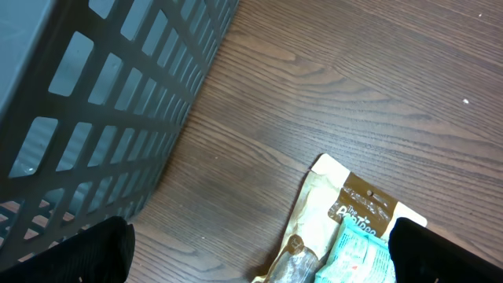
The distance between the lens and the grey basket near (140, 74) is 168mm.
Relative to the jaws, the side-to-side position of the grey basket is 74mm to the left.
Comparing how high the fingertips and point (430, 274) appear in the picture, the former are higher.
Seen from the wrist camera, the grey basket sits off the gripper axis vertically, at 39mm up.
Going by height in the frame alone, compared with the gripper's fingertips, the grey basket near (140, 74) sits higher.
